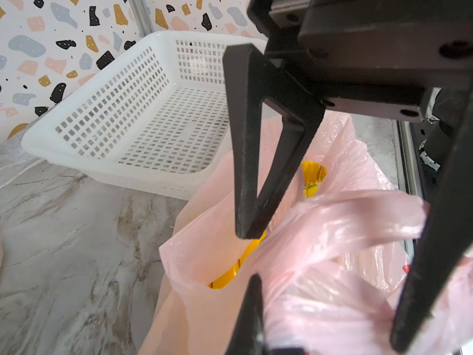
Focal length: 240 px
the white perforated basket located at (140,128) side relative to gripper (left/right): left
forward distance from fingertips along the gripper's pointing direction to the white perforated basket located at (140,128) (inches): 14.2
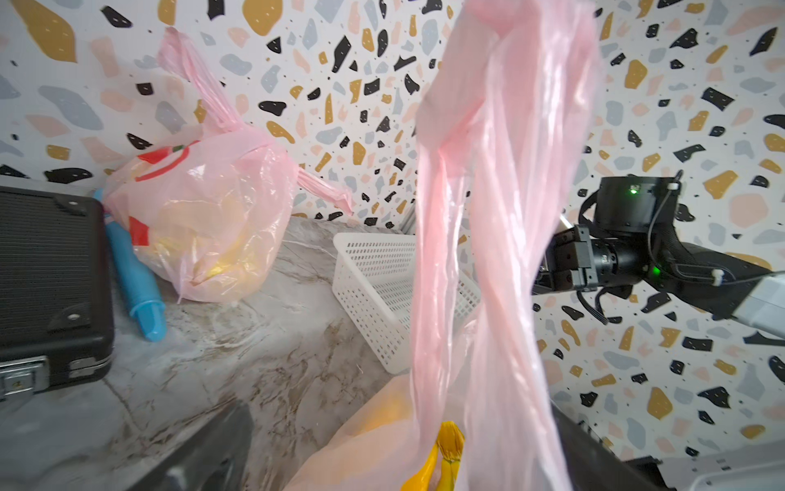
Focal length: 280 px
the black case located at (61,333) side relative to gripper (left/right): left
forward distance from fingertips along the gripper's pointing direction to the blue tube located at (145,305) (inches): 7.2
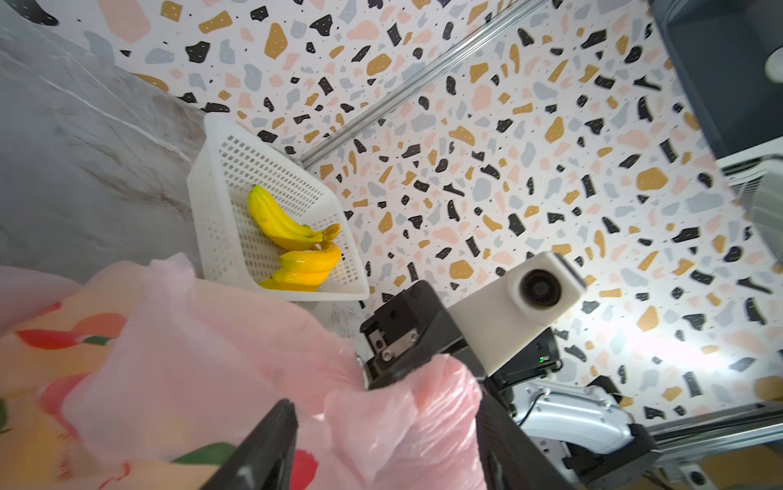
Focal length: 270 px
the yellow banana located at (308,261) side relative to gripper (left/right): left
forward distance from fingertips along the gripper's pointing direction to the yellow banana located at (308,261) (inches): 13.4
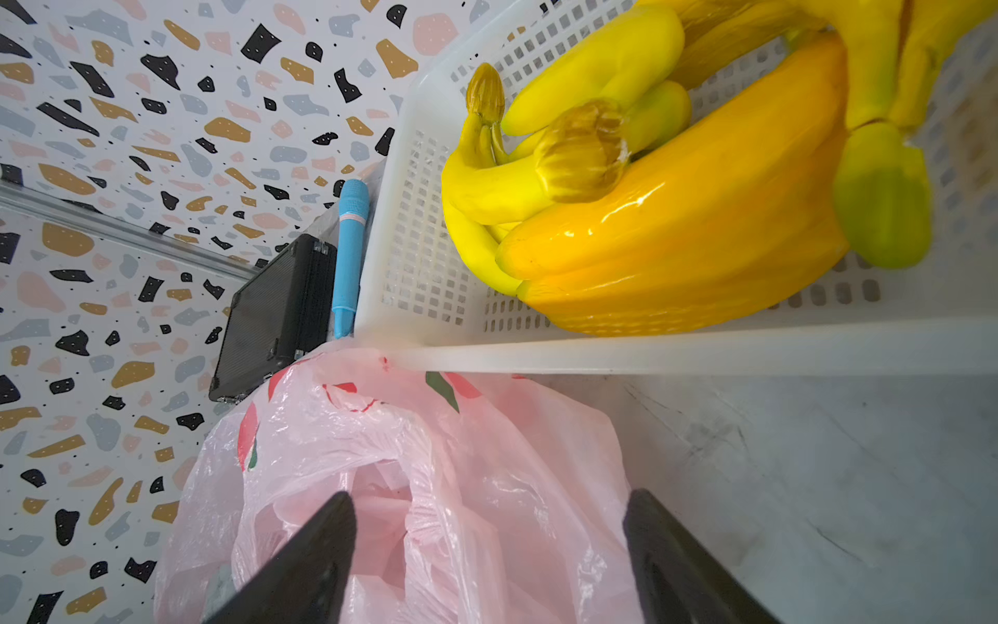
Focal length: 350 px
the white perforated plastic basket located at (417,306) side relative to gripper (left/right): left
forward distance from fingertips along the gripper's pointing direction to the pink plastic bag located at (341,421) (inches): 3.3
